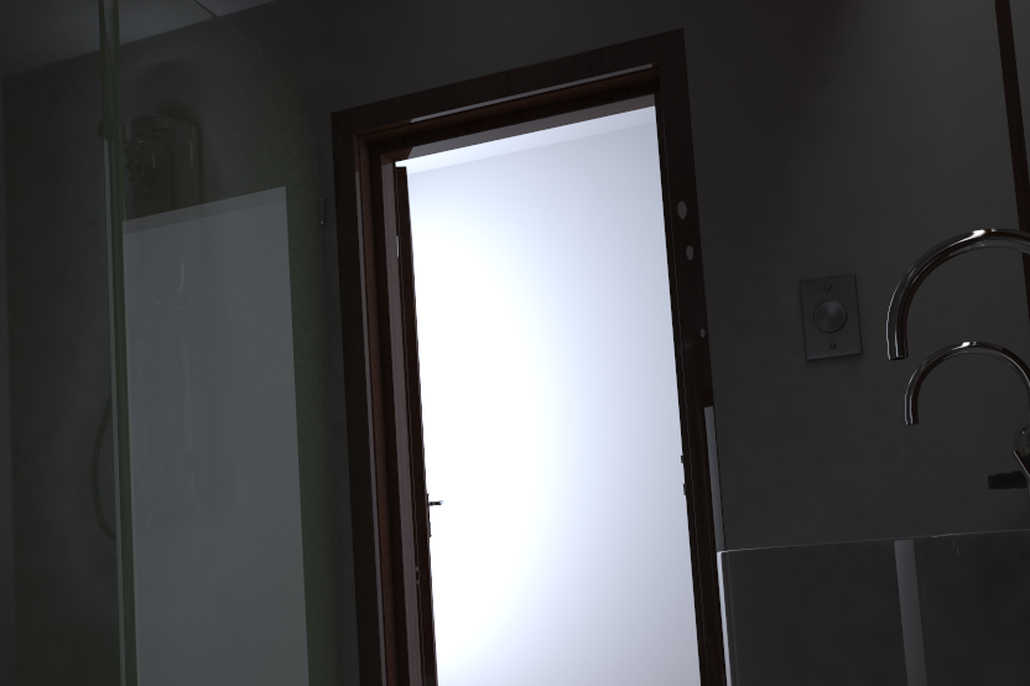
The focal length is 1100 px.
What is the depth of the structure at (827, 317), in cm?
219.6
